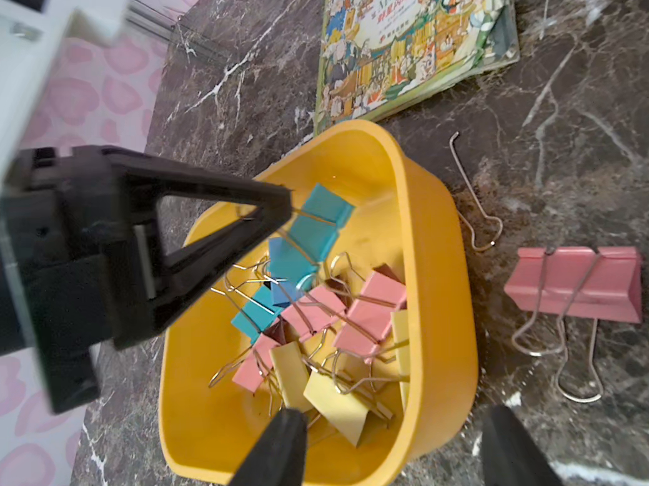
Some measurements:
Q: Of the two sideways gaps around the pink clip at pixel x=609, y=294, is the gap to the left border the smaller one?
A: no
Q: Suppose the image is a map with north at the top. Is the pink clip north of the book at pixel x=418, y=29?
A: no
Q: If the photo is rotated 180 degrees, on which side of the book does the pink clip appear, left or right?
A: left
